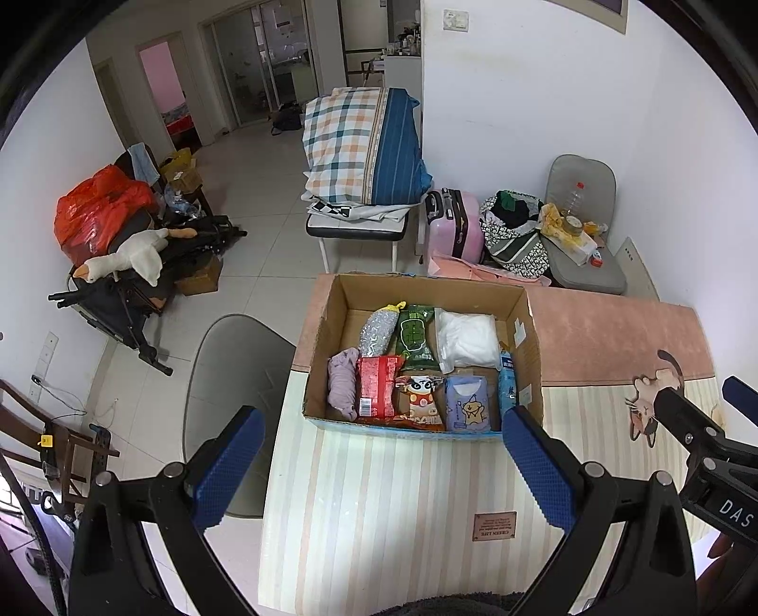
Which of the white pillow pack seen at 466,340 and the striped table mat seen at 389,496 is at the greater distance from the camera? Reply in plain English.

Of the white pillow pack seen at 466,340 and the striped table mat, the more remote from the camera is the white pillow pack.

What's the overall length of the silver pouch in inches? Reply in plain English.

The true length of the silver pouch, not its pixel size, is 3.9 in.

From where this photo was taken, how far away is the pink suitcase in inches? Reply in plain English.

The picture puts the pink suitcase at a depth of 41.3 in.

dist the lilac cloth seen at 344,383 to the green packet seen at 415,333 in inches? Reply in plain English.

The real-world distance between the lilac cloth and the green packet seen at 415,333 is approximately 5.8 in.

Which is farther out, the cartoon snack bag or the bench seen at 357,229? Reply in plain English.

Between the cartoon snack bag and the bench, the object deeper in the scene is the bench.

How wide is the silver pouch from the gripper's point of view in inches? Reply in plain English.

The physical width of the silver pouch comes out to 1.9 in.

